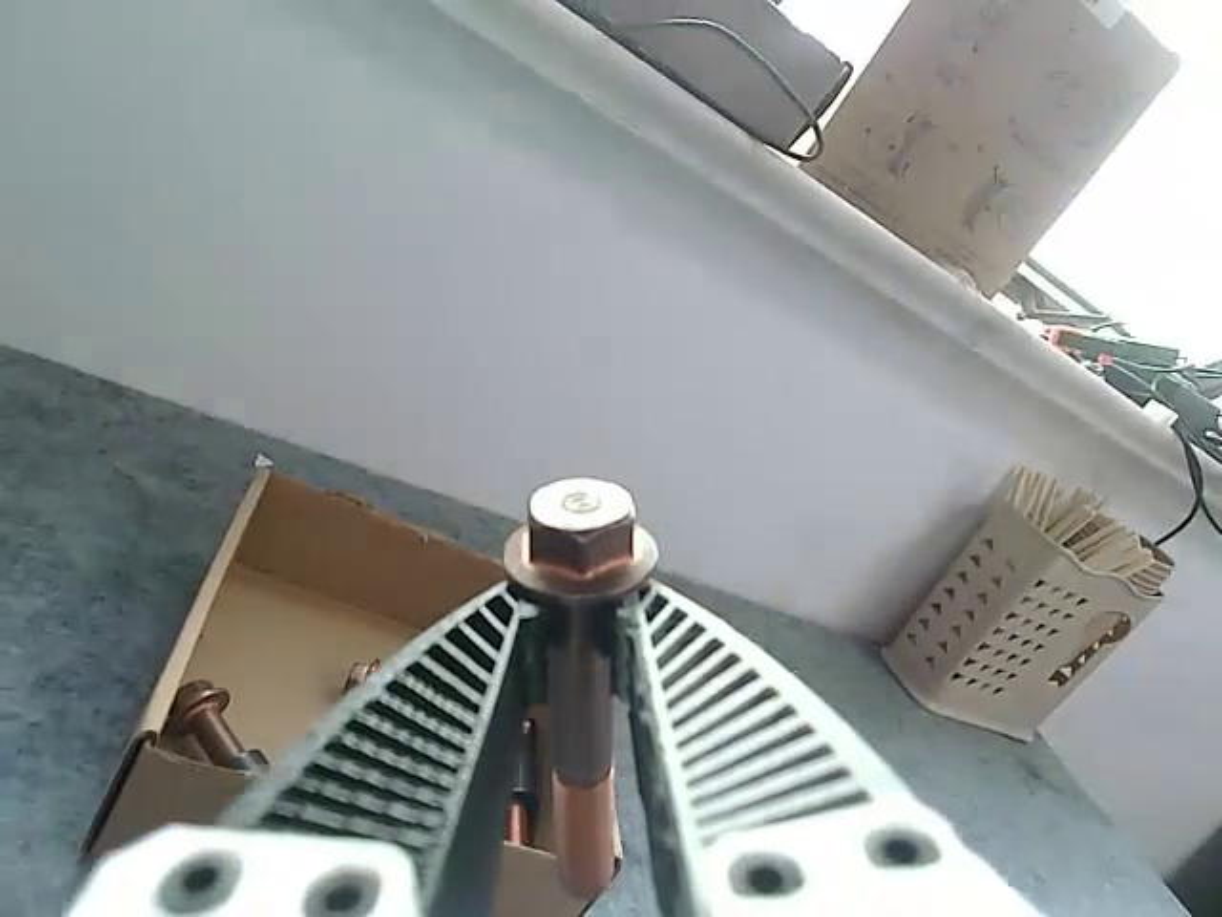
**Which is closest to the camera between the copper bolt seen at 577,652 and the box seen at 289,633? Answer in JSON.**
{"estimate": "copper bolt"}

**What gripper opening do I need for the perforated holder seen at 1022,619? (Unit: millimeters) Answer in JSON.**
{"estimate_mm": 118}

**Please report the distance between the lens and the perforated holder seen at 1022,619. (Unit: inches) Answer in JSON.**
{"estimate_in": 22.5}

